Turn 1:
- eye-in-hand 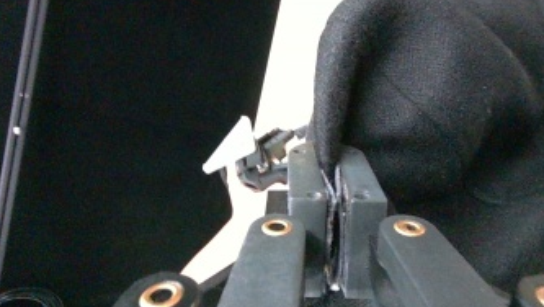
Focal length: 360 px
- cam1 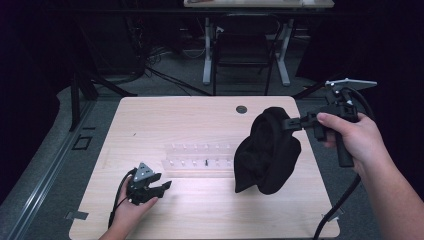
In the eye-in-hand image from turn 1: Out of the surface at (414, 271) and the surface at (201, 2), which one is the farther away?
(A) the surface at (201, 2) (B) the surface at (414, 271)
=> (A)
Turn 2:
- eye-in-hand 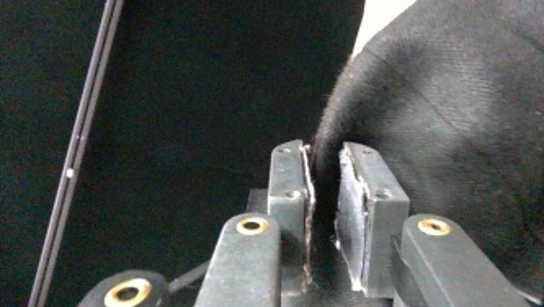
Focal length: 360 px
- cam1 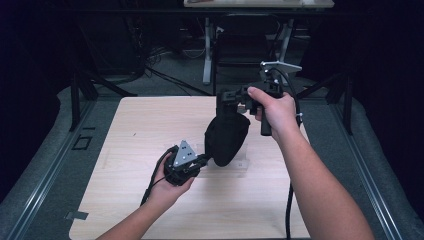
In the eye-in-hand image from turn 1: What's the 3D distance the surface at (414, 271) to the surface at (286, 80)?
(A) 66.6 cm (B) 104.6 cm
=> (A)
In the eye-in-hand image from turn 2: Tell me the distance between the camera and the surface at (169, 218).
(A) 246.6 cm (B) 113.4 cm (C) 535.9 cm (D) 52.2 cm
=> (B)
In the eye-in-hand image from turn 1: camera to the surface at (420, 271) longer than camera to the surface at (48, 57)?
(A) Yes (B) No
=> (B)
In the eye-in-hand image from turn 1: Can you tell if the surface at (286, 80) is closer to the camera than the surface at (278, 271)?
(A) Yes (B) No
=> (B)
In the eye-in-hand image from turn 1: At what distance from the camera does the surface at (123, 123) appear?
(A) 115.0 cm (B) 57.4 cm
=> (A)
